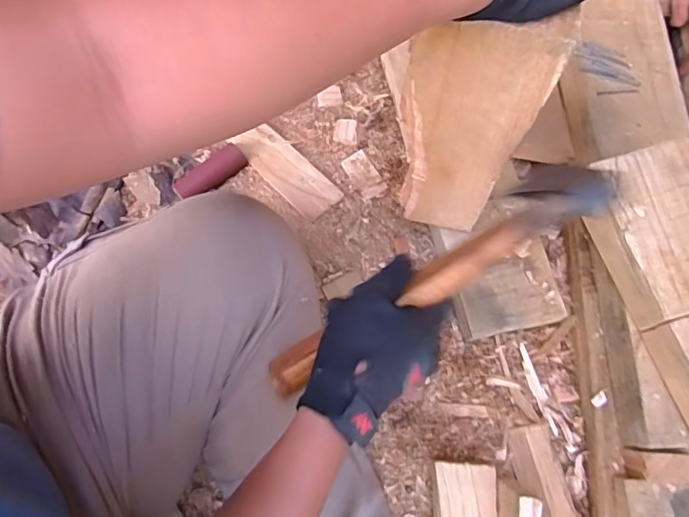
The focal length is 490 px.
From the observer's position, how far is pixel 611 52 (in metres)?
0.622

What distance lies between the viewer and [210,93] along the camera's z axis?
26.4 centimetres

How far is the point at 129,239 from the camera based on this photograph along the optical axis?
486 millimetres

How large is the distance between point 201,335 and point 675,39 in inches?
30.27

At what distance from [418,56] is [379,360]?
24.7 cm

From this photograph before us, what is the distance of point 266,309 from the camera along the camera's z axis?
0.454m

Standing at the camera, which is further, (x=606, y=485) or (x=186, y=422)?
(x=606, y=485)

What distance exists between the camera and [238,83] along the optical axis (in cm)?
26.8

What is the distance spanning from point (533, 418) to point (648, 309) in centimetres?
17.7

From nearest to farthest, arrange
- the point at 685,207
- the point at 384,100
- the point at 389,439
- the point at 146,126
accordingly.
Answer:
the point at 146,126 → the point at 685,207 → the point at 389,439 → the point at 384,100

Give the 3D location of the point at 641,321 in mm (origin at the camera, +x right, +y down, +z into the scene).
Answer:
(301, 64, 503)

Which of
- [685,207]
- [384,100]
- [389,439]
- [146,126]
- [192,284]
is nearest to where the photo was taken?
[146,126]

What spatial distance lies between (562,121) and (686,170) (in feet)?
0.496

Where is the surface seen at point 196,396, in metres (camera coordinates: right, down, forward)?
(-0.137, 0.127, 0.450)

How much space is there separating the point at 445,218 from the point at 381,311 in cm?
23.7

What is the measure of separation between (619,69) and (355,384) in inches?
20.90

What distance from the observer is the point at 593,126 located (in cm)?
59.2

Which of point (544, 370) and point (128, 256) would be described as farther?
point (544, 370)

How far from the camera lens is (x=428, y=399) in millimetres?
583

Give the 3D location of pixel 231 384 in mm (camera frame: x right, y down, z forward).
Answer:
(-108, 120, 463)

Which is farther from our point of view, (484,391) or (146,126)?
(484,391)

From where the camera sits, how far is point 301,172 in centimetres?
67.8

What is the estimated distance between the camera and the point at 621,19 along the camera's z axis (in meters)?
0.633
